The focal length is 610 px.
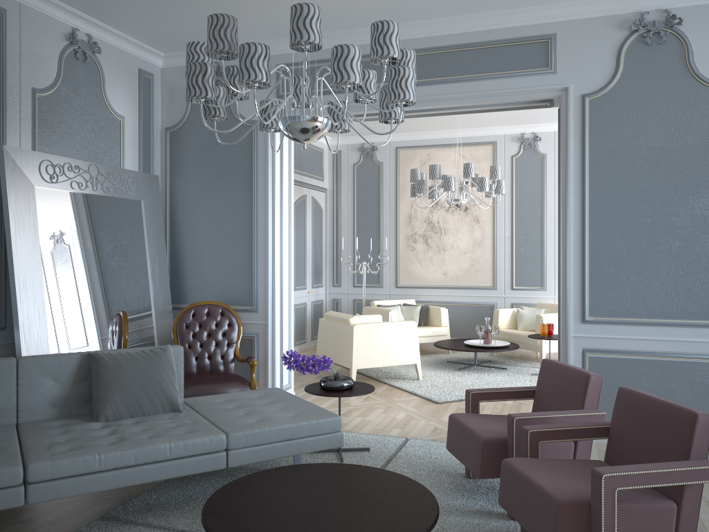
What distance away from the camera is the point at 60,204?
12.6 ft

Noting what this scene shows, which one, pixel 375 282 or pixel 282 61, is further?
pixel 375 282

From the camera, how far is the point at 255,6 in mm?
3889

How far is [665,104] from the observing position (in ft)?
12.2

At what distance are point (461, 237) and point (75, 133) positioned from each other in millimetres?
4925

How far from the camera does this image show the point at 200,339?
4402 millimetres

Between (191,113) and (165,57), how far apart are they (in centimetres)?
50

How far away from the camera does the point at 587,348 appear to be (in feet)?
12.7

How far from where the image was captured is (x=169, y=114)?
487 centimetres

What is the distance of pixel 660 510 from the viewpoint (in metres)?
2.09

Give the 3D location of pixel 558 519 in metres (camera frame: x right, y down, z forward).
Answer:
(0.67, 0.87, 2.02)

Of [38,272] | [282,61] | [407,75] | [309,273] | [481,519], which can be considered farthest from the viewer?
[309,273]

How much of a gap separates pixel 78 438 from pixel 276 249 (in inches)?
86.1

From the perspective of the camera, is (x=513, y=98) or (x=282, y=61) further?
(x=282, y=61)

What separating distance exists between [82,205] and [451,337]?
16.5 feet

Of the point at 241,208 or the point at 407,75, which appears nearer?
the point at 407,75

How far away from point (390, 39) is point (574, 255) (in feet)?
7.09

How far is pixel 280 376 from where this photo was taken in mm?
4644

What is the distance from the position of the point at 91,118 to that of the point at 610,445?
3.70 metres

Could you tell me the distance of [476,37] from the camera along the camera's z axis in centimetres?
408

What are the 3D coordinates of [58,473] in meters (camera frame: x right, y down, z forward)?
(-1.15, 0.85, 2.39)

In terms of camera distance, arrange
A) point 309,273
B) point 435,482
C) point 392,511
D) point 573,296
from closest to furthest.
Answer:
1. point 392,511
2. point 435,482
3. point 573,296
4. point 309,273

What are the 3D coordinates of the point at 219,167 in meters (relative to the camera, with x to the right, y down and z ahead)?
(-1.04, -0.68, 4.72)
